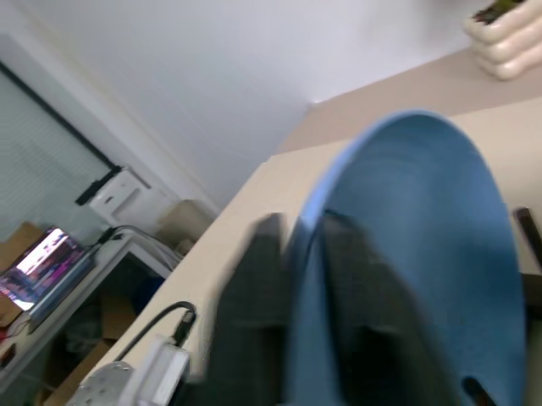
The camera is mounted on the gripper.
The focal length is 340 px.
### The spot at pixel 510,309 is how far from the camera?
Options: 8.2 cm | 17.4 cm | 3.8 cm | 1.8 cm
17.4 cm

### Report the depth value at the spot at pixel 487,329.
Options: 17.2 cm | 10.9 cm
17.2 cm

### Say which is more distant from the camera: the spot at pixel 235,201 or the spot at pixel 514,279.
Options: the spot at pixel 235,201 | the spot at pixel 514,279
the spot at pixel 235,201

